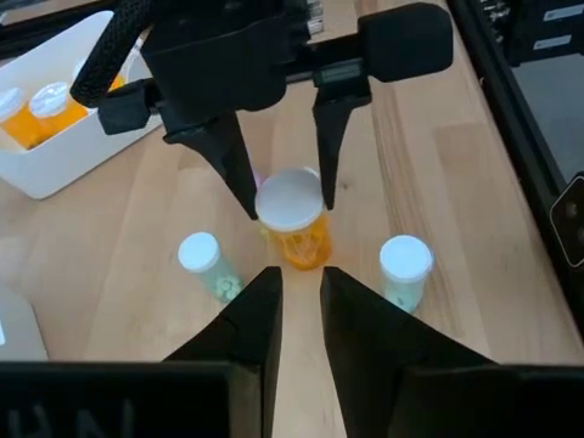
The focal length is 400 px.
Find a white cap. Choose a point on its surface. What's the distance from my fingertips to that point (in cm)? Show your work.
Where the fingertips would meet: at (300, 292), depth ~ 11.0 cm
White cap: at (404, 253), depth ~ 21.5 cm
Forward = object depth - fingertip depth = 21.5 - 11.0 = 10.5 cm
Right of the fingertips ~ 6.6 cm
Down from the fingertips ~ -0.2 cm
Total distance = sqrt(forward**2 + right**2 + down**2) = sqrt(10.5**2 + 6.6**2 + (-0.2)**2) = 12.4 cm
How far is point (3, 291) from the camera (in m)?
0.300
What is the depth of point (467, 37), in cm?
39.3
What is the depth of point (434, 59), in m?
0.173
